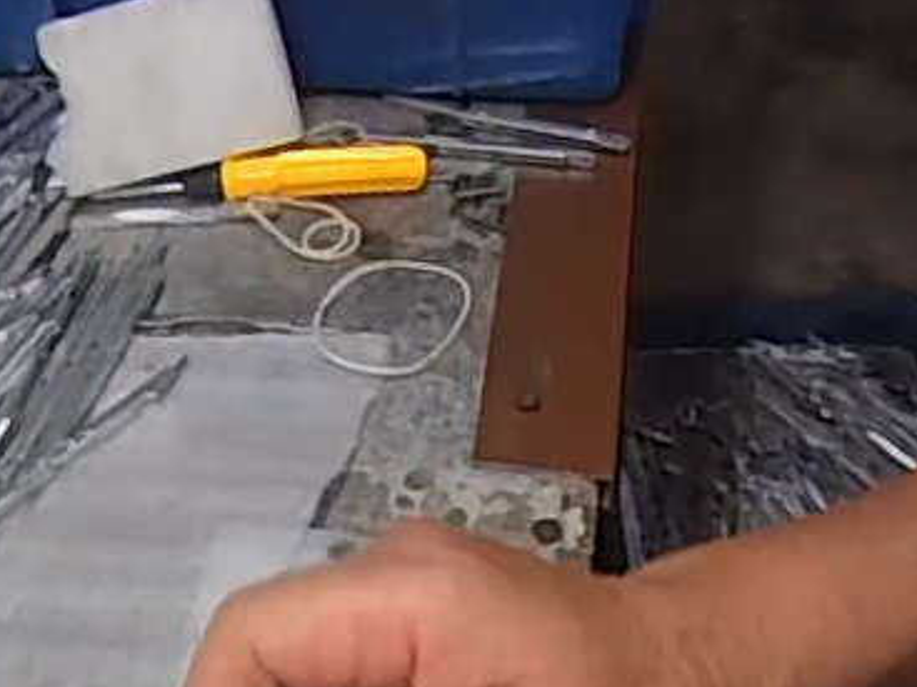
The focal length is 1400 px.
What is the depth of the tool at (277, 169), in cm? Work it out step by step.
Opposite edges: (85, 194), (431, 177)
Actual span across the line of sight ~ 12.1 cm
Span in the image = sqrt((431 - 85)**2 + (194 - 177)**2) = 346 px
Depth = focal length * actual span / span in the image = 1400 * 12.1 / 346 = 49.0 cm
